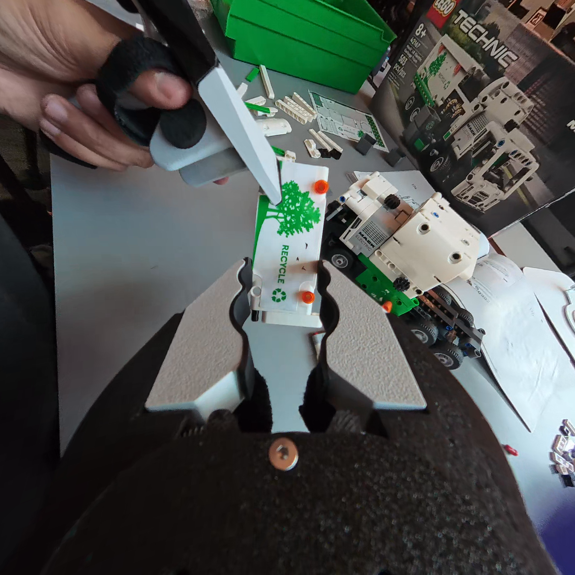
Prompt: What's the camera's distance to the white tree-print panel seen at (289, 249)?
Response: 14.5 cm

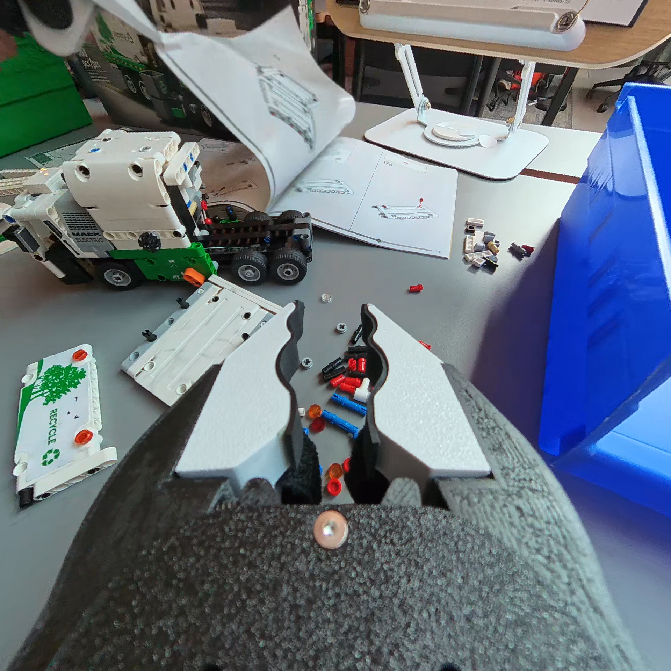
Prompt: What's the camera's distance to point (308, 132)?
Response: 29.9 cm

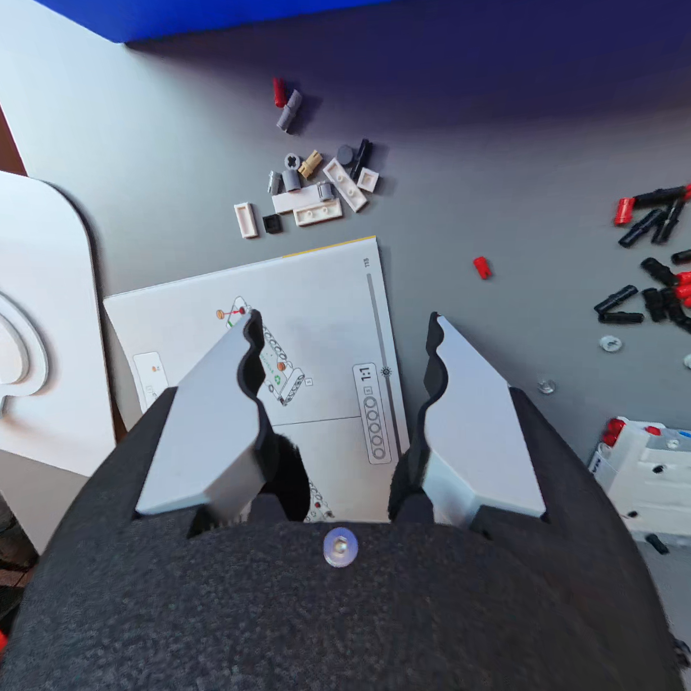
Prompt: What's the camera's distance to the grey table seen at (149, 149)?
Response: 14.9 cm

